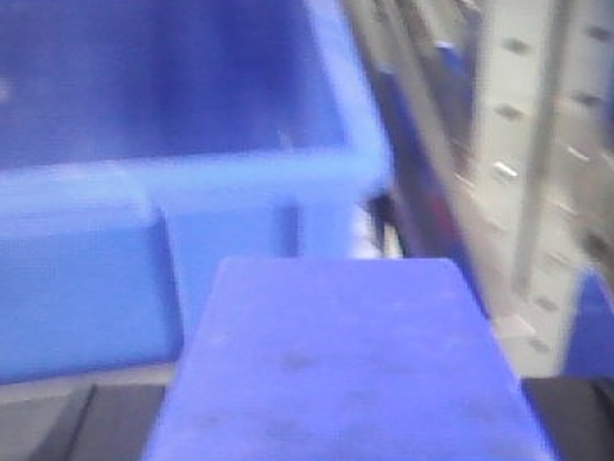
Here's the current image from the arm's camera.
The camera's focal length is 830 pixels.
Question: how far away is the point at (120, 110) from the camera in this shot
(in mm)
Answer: 707 mm.

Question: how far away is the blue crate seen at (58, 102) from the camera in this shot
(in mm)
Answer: 711 mm.

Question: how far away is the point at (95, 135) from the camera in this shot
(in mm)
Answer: 682 mm.

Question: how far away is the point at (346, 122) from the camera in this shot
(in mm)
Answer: 445 mm.

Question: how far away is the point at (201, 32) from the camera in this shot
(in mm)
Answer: 785 mm.

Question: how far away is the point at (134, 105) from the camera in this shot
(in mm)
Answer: 711 mm.

